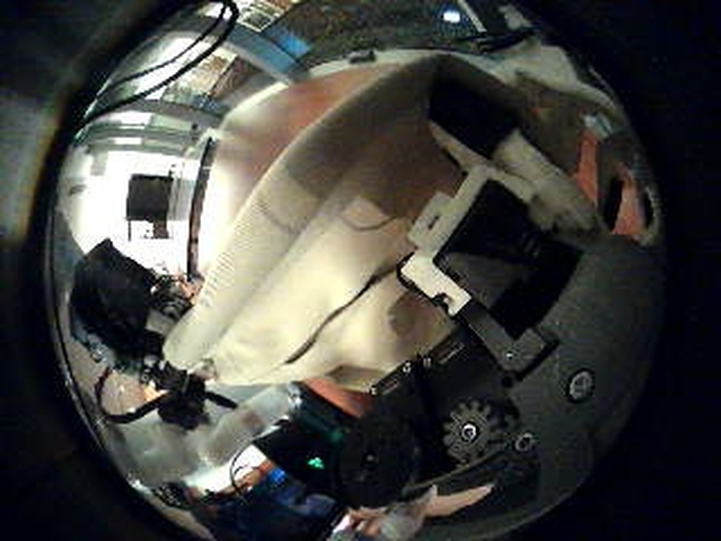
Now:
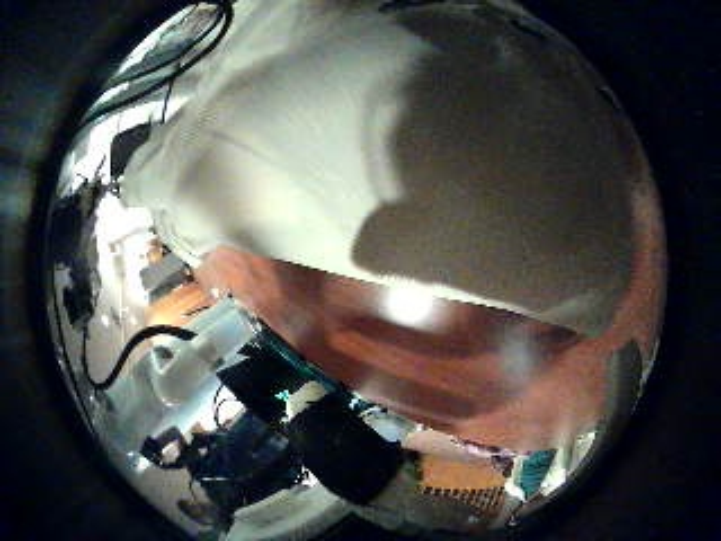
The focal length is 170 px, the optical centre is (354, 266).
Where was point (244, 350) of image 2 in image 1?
[279, 422]
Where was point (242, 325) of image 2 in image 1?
[280, 399]
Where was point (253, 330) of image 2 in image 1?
[291, 403]
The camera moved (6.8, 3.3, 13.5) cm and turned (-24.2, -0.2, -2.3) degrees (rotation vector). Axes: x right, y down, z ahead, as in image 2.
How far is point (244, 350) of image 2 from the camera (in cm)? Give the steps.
In image 1: (279, 422)
Lens distortion: too large to triangulate
Depth by eye ≈ 41.7 cm
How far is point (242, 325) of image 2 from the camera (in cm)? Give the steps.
In image 1: (280, 399)
Lens distortion: too large to triangulate
Depth by eye ≈ 36.3 cm
